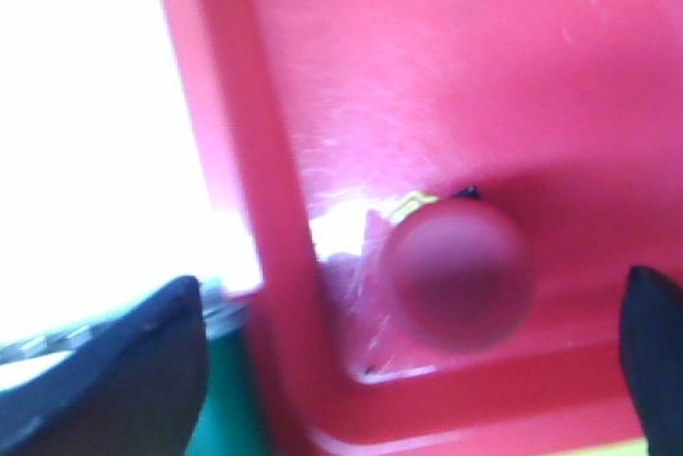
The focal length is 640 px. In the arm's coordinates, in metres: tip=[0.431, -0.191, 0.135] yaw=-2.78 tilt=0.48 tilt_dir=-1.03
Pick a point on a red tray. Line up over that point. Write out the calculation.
Red tray: pixel (520, 17)
Where the gripper would land: (441, 296)
Error right in the image ≈ 0.026 m
Error up in the image ≈ 0.089 m
Image right, in the arm's axes = (cos(yaw), sin(yaw)) = (cos(-2.78), sin(-2.78)) = (-0.935, -0.354)
Image up, in the arm's axes = (-sin(yaw), cos(yaw)) = (0.354, -0.935)
Move = error right · image right + error up · image up = 0.026 · (-0.935, -0.354) + 0.089 · (0.354, -0.935) = (0.007, -0.092) m
Target = tip + move = (0.431, -0.191) + (0.007, -0.092) = (0.438, -0.283) m
Distance to move = √(0.007² + (-0.092)²) = 0.092 m
Lined up to begin with (within 0.02 m)? 0.092 ≥ 0.02, so no
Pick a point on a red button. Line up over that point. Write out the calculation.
Red button: pixel (459, 276)
Where the gripper would land: (441, 296)
Error right in the image ≈ 0.004 m
Error up in the image ≈ 0.005 m
Image right, in the arm's axes = (cos(yaw), sin(yaw)) = (cos(-2.78), sin(-2.78)) = (-0.935, -0.354)
Image up, in the arm's axes = (-sin(yaw), cos(yaw)) = (0.354, -0.935)
Move = error right · image right + error up · image up = 0.004 · (-0.935, -0.354) + 0.005 · (0.354, -0.935) = (-0.002, -0.006) m
Target = tip + move = (0.431, -0.191) + (-0.002, -0.006) = (0.429, -0.197) m
Distance to move = √((-0.002)² + (-0.006)²) = 0.006 m
Lined up to begin with (within 0.02 m)? 0.006 < 0.02, so yes
